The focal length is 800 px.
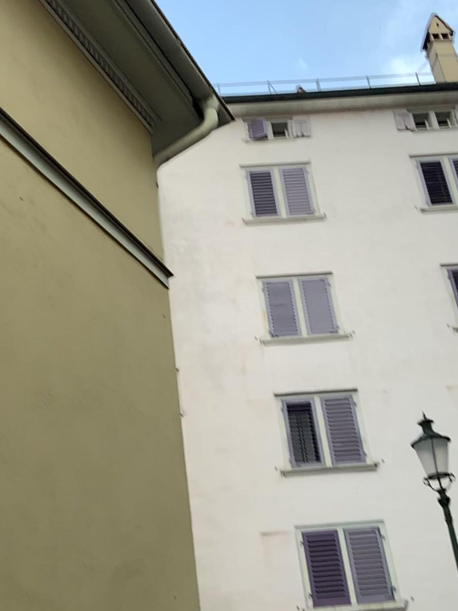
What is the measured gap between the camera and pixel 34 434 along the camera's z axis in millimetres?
3541

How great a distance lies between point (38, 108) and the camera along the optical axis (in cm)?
462

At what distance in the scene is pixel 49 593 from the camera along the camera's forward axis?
327cm

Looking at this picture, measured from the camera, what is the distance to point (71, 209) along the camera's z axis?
4.59m

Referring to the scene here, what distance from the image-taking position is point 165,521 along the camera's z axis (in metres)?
4.47

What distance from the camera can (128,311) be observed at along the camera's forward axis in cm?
491

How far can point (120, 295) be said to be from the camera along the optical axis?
16.0 feet

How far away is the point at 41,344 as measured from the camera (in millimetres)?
3835

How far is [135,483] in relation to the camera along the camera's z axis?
4278mm
